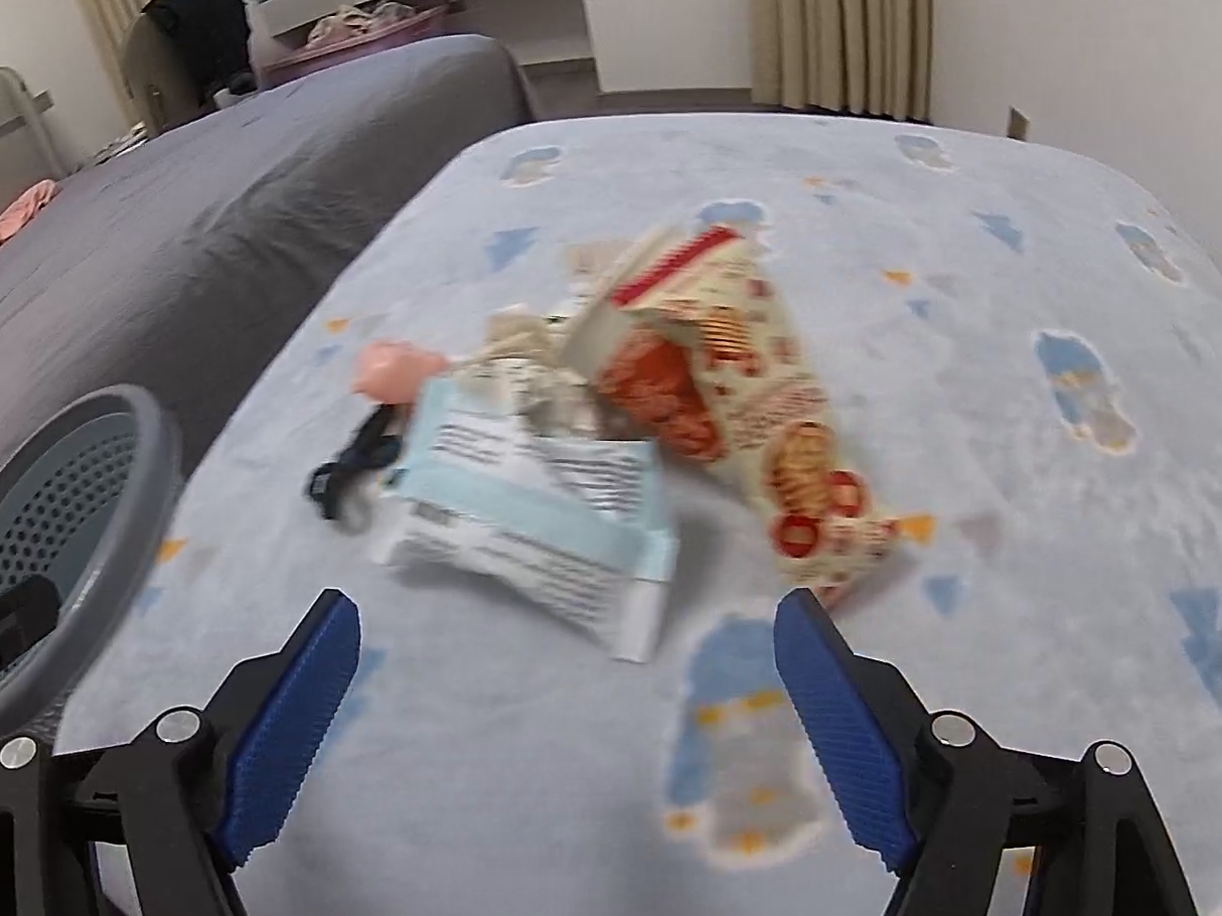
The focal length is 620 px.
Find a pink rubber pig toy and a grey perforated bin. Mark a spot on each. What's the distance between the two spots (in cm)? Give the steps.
Pink rubber pig toy: at (393, 370), depth ≈ 27.2 cm
Grey perforated bin: at (80, 507), depth ≈ 39.9 cm
Difference across the image ≈ 34.0 cm
Depth difference = 39.9 - 27.2 = 12.7 cm
Total distance = sqrt(difference across the image^2 + depth difference^2) = sqrt(34.0^2 + 12.7^2) = 36.3 cm
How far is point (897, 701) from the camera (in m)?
0.077
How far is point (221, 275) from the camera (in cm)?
55.2
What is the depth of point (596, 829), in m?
0.160
